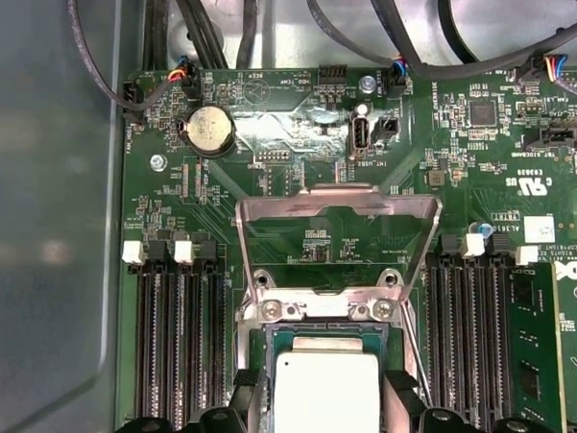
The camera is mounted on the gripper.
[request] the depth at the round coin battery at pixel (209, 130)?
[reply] I'd estimate 0.167 metres.
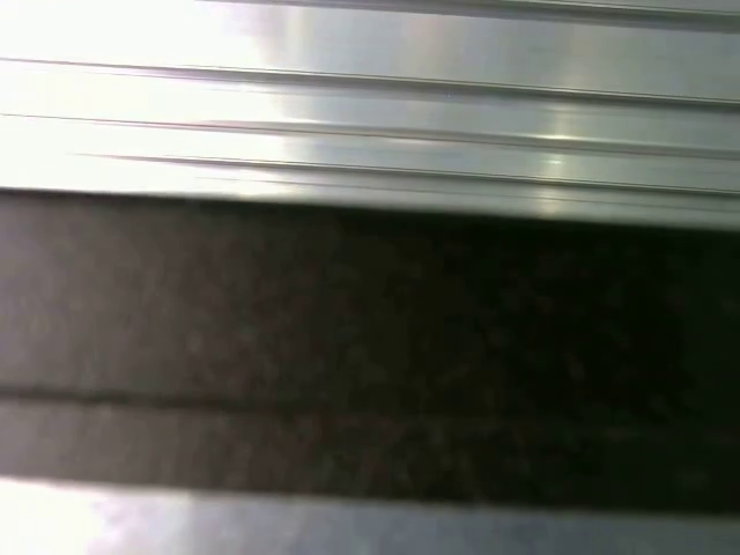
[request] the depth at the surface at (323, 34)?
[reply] I'd estimate 0.195 metres.
